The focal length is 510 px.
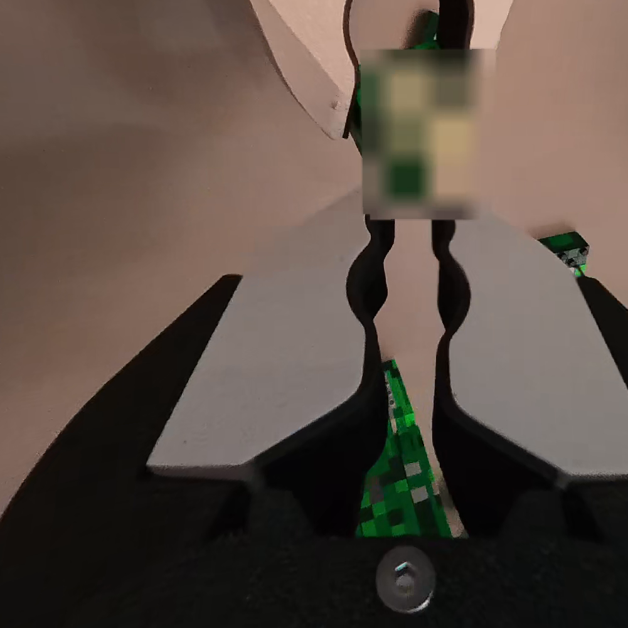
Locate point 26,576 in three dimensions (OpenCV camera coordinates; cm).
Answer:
(-2.8, 2.6, 6.5)

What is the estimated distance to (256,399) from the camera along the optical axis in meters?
0.077

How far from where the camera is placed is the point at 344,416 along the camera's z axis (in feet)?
0.239

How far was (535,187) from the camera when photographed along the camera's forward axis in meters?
0.286

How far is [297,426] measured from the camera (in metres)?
0.073

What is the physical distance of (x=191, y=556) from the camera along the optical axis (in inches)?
2.33

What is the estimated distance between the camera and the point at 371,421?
0.252ft

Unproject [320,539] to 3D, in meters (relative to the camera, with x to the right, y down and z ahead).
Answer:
(0.002, 0.022, 0.058)

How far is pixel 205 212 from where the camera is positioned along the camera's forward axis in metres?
0.274

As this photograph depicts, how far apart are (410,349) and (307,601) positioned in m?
0.327

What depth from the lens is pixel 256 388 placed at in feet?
0.258

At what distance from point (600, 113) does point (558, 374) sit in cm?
25.8

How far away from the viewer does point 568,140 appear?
26.6cm

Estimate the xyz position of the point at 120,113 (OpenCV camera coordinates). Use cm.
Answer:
(-8.2, -9.2, 23.4)
